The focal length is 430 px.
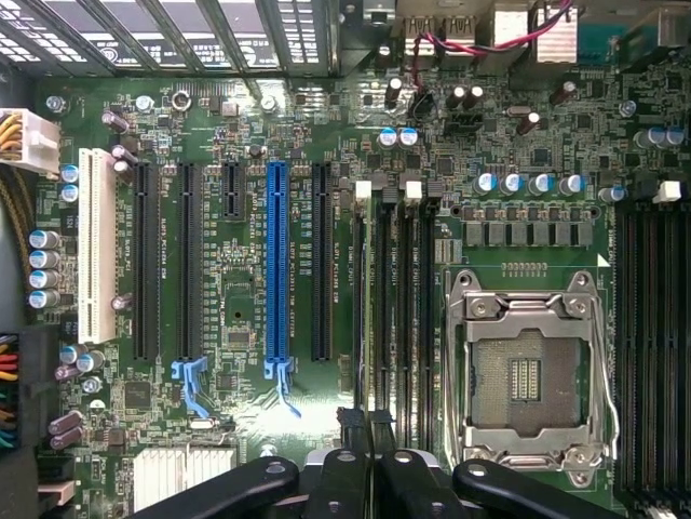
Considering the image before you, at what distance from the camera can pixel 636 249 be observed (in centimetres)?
20.3

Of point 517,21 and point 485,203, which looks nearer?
point 517,21

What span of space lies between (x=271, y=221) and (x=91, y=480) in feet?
0.50

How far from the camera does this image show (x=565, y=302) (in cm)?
20.0

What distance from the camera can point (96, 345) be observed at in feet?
0.66

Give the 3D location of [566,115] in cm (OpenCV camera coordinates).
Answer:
(10.8, -7.3, 20.5)

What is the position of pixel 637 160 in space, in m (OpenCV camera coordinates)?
(0.143, -0.051, 0.205)

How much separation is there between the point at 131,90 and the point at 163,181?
0.153 ft

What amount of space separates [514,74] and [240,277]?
0.16m

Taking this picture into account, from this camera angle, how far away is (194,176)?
0.655 feet

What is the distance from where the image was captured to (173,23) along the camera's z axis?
0.527ft

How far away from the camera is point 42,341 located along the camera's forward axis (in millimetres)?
188

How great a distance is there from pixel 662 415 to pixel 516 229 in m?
0.12

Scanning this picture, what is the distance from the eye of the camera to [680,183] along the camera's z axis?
0.618 feet

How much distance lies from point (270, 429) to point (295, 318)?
55mm

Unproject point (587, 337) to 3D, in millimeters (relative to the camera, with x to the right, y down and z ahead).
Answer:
(114, 34, 198)

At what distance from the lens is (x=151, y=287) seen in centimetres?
20.1

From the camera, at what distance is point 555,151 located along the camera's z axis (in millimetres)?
205

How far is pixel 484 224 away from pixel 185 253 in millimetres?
143

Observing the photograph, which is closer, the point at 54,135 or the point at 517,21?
the point at 517,21
